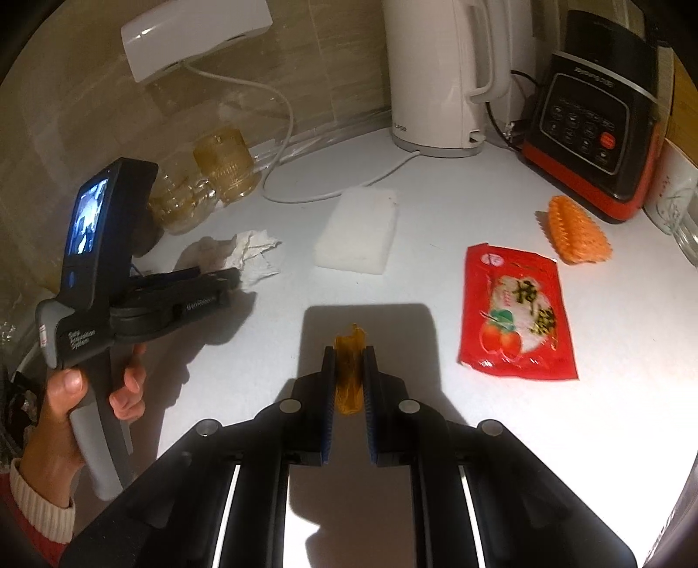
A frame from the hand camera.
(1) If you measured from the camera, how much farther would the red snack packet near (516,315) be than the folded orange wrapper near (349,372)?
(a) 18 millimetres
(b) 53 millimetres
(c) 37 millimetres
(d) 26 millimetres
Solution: (b) 53 millimetres
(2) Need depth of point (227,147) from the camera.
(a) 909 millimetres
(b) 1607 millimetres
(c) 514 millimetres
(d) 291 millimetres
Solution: (d) 291 millimetres
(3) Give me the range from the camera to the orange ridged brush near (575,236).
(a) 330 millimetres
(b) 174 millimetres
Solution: (b) 174 millimetres
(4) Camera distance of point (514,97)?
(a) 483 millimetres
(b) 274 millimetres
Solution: (b) 274 millimetres
